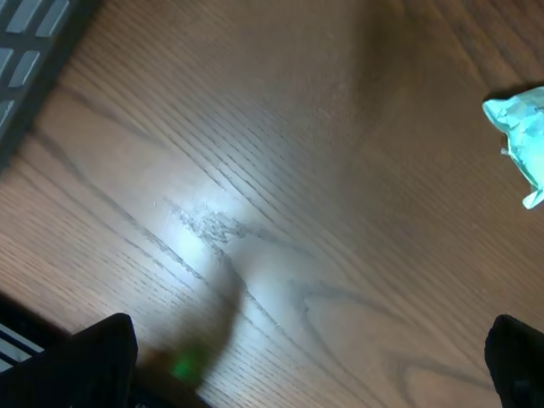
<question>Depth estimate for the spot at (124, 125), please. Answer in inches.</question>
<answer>Its depth is about 11.5 in.</answer>
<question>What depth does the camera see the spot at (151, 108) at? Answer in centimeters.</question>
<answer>It's about 28.5 cm away.</answer>
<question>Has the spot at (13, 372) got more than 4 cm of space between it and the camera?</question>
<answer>Yes.</answer>
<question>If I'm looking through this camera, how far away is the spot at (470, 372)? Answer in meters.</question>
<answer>Its depth is about 0.315 m.</answer>
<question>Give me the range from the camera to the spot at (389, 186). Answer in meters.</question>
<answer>Somewhere near 0.279 m.</answer>
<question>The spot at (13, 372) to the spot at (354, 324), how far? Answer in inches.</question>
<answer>Around 11.2 in.</answer>
